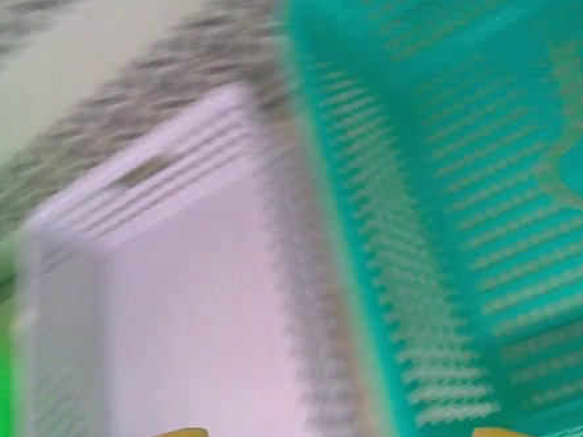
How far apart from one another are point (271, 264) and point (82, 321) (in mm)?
198

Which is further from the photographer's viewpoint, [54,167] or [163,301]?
[54,167]

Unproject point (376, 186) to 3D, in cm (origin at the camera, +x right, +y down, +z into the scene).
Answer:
(5.3, -2.0, 32.6)

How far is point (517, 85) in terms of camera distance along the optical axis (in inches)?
14.24

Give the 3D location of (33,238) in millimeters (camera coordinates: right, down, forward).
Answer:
(-233, 19, 491)

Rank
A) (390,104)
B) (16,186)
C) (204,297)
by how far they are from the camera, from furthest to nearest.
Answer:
(16,186) > (204,297) > (390,104)

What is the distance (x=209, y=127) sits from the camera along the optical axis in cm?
43.5

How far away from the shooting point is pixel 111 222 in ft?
1.688

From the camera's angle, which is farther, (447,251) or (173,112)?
(173,112)

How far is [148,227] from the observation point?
20.73 inches

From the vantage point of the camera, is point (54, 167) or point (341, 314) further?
point (54, 167)

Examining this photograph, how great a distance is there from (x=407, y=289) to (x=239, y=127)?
0.218 m

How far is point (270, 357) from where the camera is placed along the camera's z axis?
0.398 meters

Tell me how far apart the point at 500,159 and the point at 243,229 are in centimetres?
22.0

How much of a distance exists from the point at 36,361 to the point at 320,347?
0.255 meters

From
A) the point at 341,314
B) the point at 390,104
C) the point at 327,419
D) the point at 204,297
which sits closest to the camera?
the point at 327,419

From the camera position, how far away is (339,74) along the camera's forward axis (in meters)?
0.374

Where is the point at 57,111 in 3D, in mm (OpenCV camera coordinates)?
(-204, -93, 481)

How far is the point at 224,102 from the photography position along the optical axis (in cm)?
41.4

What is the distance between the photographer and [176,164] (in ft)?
1.524

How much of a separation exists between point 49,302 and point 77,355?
5.3 centimetres

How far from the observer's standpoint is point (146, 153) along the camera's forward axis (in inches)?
17.70

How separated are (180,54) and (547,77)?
293 mm
